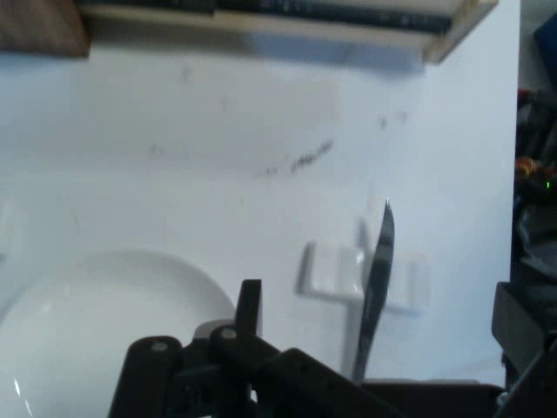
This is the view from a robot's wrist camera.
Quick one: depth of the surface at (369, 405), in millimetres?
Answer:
The surface at (369, 405) appears at a camera distance of 97 millimetres.
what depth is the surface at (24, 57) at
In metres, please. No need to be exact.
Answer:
The distance between the lens and the surface at (24, 57) is 0.44 metres.
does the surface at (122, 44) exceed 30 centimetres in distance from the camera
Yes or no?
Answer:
Yes
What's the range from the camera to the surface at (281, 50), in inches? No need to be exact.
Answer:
The surface at (281, 50) is at a depth of 19 inches.
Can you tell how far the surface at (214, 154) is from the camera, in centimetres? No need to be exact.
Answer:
Seen from the camera, the surface at (214, 154) lies at a depth of 45 centimetres.
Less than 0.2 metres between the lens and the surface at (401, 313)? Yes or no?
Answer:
No
